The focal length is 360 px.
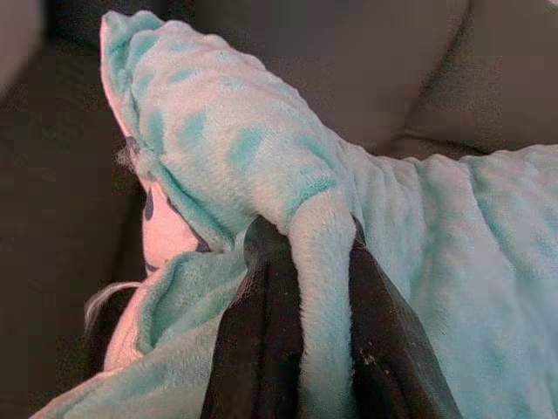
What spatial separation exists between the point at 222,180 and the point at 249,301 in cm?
4.5

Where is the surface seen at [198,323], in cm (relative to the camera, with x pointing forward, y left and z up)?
(10.0, 2.4, -3.2)

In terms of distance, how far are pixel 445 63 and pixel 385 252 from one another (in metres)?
0.726

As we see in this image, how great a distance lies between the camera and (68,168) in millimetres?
362

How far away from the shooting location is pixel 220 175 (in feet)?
0.332

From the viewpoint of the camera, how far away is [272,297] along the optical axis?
6.5 centimetres

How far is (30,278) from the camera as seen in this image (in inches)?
10.80

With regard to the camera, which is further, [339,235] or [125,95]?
[125,95]

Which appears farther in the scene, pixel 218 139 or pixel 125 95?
pixel 125 95

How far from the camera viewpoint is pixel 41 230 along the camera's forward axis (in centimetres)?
30.3

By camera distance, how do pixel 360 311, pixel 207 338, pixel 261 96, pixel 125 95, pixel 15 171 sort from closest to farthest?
pixel 360 311 < pixel 207 338 < pixel 261 96 < pixel 125 95 < pixel 15 171

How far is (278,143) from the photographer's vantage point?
91 mm

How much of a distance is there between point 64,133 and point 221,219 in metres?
0.363

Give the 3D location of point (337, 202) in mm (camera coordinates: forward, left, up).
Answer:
(76, -12, 1)

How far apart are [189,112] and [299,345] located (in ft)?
0.261

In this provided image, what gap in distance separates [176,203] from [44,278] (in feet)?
0.769

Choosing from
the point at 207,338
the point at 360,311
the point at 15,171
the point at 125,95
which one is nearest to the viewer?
the point at 360,311

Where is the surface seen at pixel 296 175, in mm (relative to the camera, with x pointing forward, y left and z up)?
(82, -3, 8)

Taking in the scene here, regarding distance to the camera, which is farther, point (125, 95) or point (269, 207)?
point (125, 95)

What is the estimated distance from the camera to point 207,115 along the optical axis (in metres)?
0.105

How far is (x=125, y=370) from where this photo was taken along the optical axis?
0.083 meters

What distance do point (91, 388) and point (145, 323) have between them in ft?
0.072

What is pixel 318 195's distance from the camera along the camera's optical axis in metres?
0.077
